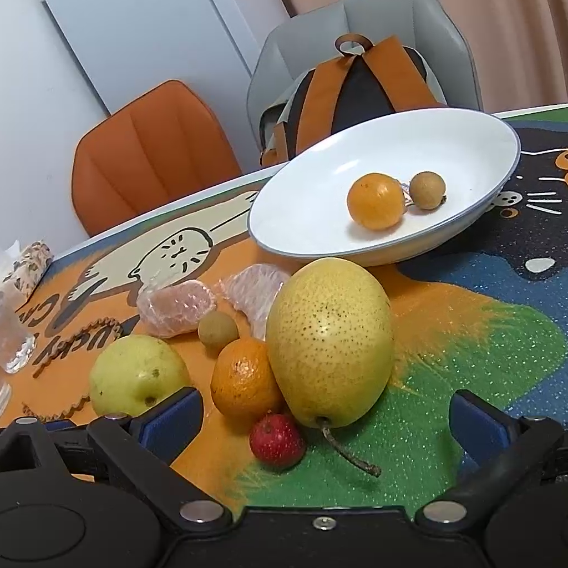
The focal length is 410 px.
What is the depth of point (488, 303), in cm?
20.8
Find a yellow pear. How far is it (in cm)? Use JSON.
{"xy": [333, 340], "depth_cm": 16.5}
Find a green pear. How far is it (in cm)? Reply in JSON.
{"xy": [137, 372], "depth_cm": 19.8}
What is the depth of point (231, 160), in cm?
99.1
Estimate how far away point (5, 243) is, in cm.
77.9
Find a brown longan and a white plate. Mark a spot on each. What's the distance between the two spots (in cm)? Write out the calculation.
Brown longan: pixel (426, 189), depth: about 26.9 cm
White plate: pixel (313, 209), depth: about 33.2 cm
Difference in the image plane: about 7.8 cm
Depth difference = 33.2 - 26.9 = 6.3 cm
Total distance = sqrt(difference in the image plane^2 + depth difference^2) = sqrt(7.8^2 + 6.3^2) = 10.0 cm
